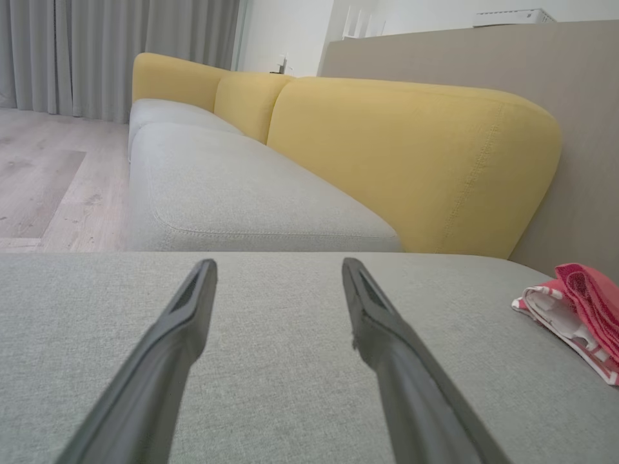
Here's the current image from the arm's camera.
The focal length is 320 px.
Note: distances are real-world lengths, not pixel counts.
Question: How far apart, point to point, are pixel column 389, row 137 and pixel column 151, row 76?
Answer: approximately 217.0 cm

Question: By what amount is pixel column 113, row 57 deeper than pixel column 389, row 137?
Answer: approximately 187.3 cm

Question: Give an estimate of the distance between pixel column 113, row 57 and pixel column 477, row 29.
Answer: approximately 303.9 cm

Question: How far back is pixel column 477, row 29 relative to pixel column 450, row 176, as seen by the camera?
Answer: approximately 29.7 cm

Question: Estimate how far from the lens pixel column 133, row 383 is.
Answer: approximately 5.6 cm

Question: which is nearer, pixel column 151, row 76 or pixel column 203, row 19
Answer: pixel column 151, row 76

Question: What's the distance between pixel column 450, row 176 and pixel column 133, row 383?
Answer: approximately 74.3 cm

